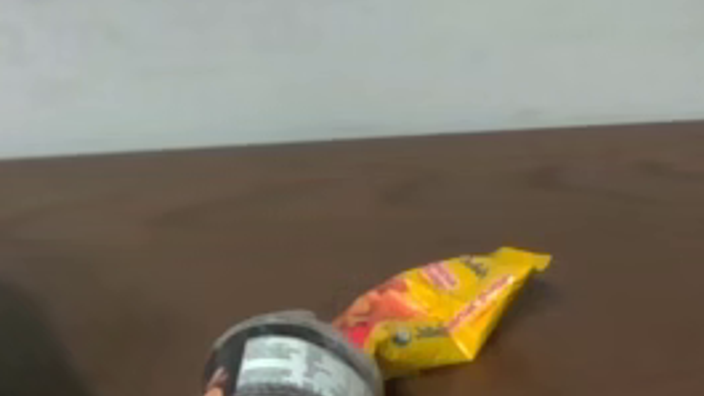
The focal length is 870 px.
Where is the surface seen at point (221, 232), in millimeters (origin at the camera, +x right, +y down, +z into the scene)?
(-72, 20, 513)

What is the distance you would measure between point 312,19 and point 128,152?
16.0 centimetres

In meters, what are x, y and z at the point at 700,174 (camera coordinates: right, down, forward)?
(0.221, -0.016, 0.521)

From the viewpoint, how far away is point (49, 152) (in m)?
0.635

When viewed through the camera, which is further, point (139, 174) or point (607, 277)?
point (139, 174)

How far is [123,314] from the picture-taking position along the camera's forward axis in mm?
449

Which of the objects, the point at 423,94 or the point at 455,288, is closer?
the point at 455,288

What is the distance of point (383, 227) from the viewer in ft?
1.642

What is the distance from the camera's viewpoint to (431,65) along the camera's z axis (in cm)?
58.4

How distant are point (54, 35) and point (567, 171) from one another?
340mm

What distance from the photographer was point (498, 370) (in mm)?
377

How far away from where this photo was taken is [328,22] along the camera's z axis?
1.892 ft

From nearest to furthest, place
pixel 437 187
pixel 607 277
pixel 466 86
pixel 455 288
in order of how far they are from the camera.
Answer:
pixel 455 288
pixel 607 277
pixel 437 187
pixel 466 86

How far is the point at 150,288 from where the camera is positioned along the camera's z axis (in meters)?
0.467

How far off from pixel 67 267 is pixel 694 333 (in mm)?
332

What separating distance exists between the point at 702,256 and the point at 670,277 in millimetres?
29

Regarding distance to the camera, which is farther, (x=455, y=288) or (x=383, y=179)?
(x=383, y=179)

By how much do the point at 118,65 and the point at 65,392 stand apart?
26.7cm

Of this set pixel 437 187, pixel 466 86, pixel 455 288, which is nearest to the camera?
pixel 455 288

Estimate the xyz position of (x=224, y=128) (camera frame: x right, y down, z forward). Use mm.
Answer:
(-84, -47, 617)

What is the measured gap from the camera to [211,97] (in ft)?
1.991

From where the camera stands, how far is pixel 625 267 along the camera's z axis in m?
0.438

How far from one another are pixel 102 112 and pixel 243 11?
123 millimetres
